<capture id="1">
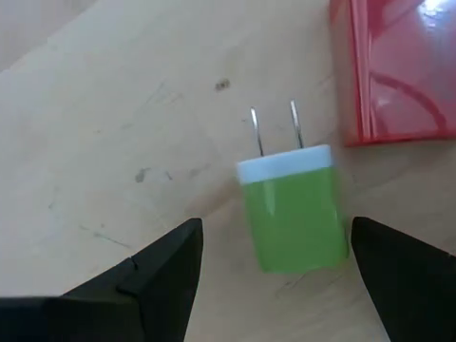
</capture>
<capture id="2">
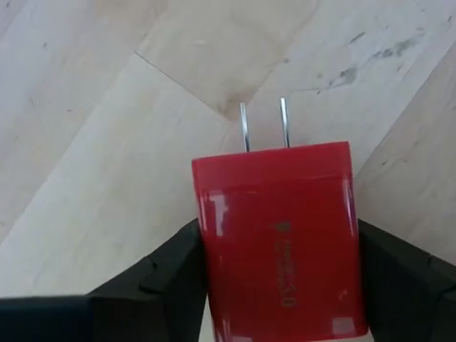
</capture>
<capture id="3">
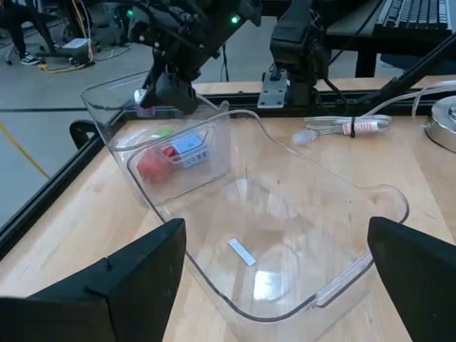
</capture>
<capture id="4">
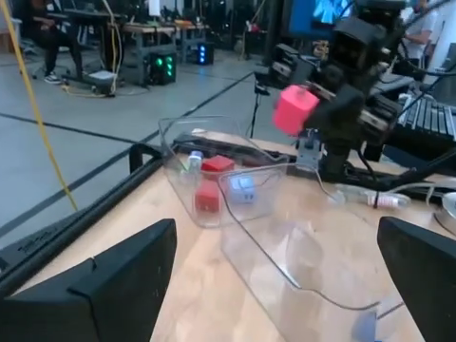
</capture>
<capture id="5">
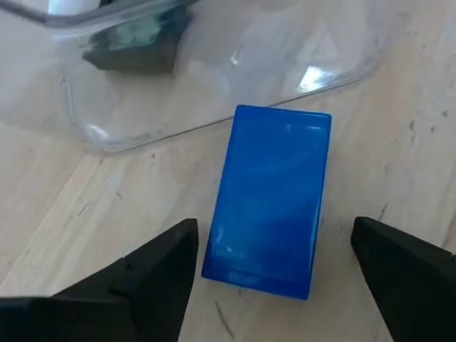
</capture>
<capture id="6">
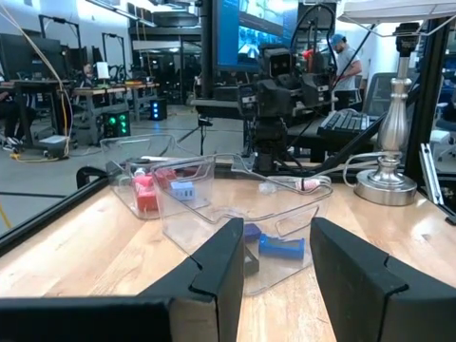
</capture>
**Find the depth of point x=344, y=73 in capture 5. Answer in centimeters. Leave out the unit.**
12.6

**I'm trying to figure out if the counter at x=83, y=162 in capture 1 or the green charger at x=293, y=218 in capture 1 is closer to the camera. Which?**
green charger

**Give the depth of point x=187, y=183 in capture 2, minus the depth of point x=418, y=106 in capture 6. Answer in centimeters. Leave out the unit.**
-55.0

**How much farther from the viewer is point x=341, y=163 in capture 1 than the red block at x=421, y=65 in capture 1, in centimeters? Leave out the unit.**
3.0

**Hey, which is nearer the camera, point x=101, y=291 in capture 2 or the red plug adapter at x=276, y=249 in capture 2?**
point x=101, y=291 in capture 2

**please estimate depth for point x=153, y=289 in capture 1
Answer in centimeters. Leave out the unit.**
6.7

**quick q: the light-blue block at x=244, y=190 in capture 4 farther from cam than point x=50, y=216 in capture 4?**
no

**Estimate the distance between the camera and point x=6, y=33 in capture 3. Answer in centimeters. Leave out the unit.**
454.4

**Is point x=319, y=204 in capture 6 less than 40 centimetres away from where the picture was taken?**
no

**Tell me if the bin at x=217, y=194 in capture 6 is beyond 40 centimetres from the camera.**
yes

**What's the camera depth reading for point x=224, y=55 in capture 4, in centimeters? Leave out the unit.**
598.0

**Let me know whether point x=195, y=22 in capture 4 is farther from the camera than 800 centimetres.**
no

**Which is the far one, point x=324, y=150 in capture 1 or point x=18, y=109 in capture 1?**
point x=18, y=109 in capture 1

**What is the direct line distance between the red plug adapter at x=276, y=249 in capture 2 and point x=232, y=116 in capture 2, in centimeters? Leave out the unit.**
5.1

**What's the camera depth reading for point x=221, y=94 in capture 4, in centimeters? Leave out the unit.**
462.1

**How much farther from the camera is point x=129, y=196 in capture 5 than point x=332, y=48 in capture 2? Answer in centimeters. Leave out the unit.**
2.0

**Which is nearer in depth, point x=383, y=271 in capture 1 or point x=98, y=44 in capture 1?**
point x=383, y=271 in capture 1

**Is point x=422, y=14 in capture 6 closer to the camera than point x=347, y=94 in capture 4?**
no

